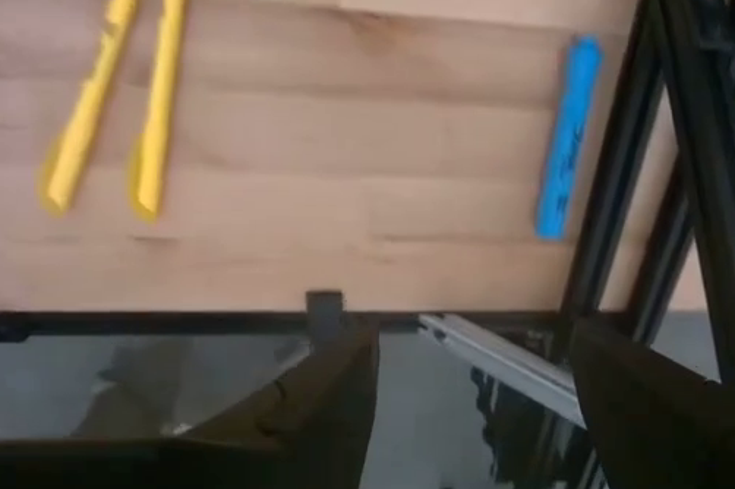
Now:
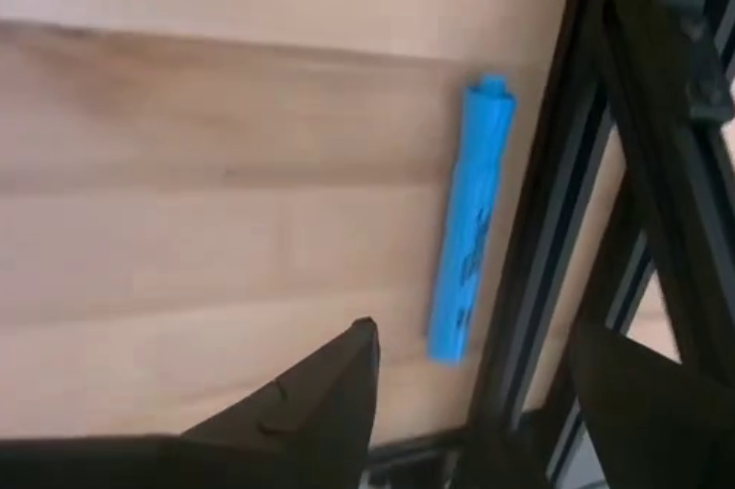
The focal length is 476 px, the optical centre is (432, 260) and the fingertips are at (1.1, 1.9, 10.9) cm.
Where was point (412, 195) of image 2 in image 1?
[533, 117]
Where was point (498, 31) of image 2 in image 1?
[595, 9]
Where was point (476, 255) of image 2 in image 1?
[572, 158]
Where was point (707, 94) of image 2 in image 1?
[711, 32]
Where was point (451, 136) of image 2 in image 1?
[560, 79]
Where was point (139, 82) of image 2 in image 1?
[397, 41]
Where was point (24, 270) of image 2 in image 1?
[320, 141]
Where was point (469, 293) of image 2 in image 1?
[566, 185]
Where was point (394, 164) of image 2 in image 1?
[524, 95]
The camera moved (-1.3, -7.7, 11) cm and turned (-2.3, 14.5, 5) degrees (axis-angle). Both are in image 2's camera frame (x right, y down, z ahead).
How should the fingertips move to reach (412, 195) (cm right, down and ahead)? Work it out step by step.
Match in image 1: (533, 117)
Lens distortion: small
With the camera's turn undone = (533, 117) rotated by (2.3, -14.5, -5) degrees = (398, 96)
Disparity in y = 96 - 195 = -99 px
Pixels from centre = 96 - 260 = -164 px
Depth = (focal length * move down - pixels from centre * move ahead) / disparity = (476 * (-7.7) - (-164) * 11) / (-99) = (-3665.2 - (-1804)) / (-99) = -1861.2 / (-99) = 18.8 cm
Right of the camera = (x - centre x) * depth / focal length = (412 - 432) * 18.8 / 476 = -0.8 cm
Down from the camera = (y - centre y) * depth / focal length = (195 - 260) * 18.8 / 476 = -2.6 cm
From the fingertips = (right, down, depth) - fingertips = (-0.8, -2.6, 18.8) - (1.1, 1.9, 10.9) = (-1.9, -4.5, 7.9) cm
Would closing now pinch that exact spot? no
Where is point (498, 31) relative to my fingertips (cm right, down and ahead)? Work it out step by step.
Match in image 1: (595, 9)
Lens distortion: small
With the camera's turn undone = (595, 9) rotated by (2.3, -14.5, -5) degrees = (449, -11)
Disparity in x = 449 - 498 = -49 px
Pixels from centre = 449 - 432 = 17 px
Depth = (focal length * move right - pixels from centre * move ahead) / disparity = (476 * (-1.3) - 17 * 11) / (-49) = (-618.8 - 187) / (-49) = -805.8 / (-49) = 16.4 cm
Right of the camera = (x - centre x) * depth / focal length = (498 - 432) * 16.4 / 476 = 2.3 cm
Down from the camera = (y - centre y) * depth / focal length = (31 - 260) * 16.4 / 476 = -7.9 cm
From the fingertips = (right, down, depth) - fingertips = (2.3, -7.9, 16.4) - (1.1, 1.9, 10.9) = (1.2, -9.8, 5.5) cm
Would closing now pinch that exact spot? no
